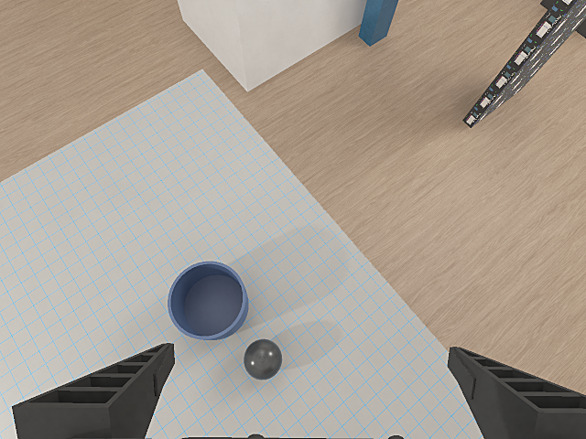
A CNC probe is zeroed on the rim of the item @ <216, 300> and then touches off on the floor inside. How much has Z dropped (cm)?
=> 5
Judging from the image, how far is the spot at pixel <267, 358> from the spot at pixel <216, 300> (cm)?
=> 9
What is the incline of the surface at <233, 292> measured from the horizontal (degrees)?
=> 0
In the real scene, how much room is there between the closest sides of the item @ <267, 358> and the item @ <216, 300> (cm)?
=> 2
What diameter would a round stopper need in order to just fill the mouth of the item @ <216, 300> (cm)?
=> 7
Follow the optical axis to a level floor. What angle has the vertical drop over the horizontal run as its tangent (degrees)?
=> 70
